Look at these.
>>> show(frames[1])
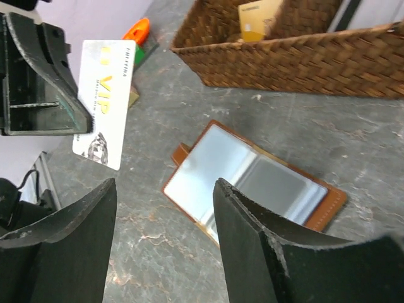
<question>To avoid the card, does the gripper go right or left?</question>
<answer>right</answer>
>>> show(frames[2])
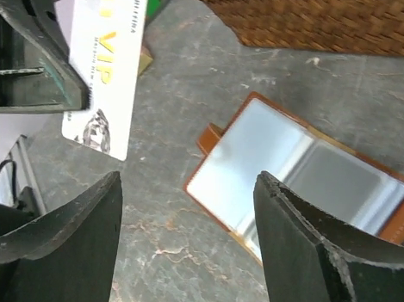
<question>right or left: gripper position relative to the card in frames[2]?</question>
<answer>right</answer>
